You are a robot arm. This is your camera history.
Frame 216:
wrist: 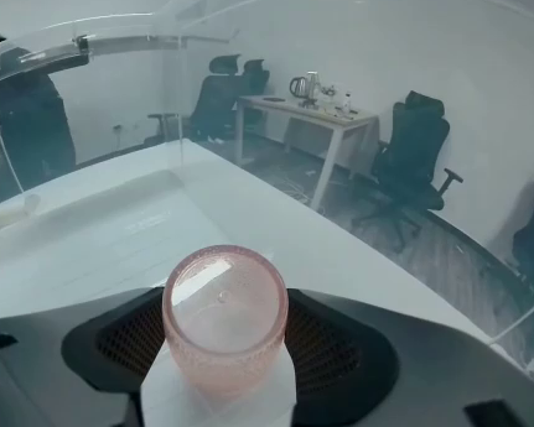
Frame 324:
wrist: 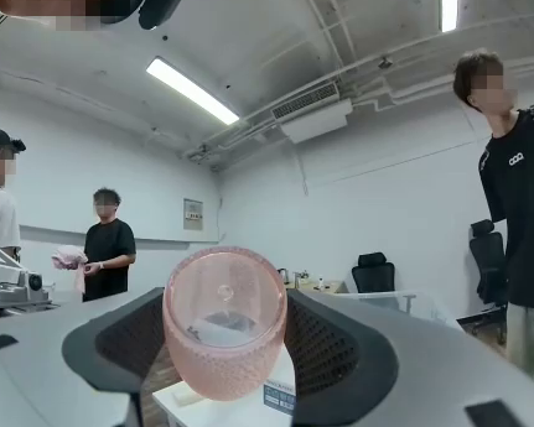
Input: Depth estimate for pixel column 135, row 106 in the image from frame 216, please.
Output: 260 mm.
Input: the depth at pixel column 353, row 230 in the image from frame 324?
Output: 2561 mm.
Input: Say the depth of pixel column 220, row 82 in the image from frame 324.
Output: 2092 mm.
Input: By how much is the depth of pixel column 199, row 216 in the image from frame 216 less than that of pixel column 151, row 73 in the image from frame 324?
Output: 928 mm.
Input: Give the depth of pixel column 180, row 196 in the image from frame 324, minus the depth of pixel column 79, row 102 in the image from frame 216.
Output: 2699 mm.
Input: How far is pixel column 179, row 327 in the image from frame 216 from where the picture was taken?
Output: 69 mm.
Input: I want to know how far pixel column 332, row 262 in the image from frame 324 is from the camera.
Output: 2624 mm.
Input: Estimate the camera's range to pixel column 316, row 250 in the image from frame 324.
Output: 2749 mm.
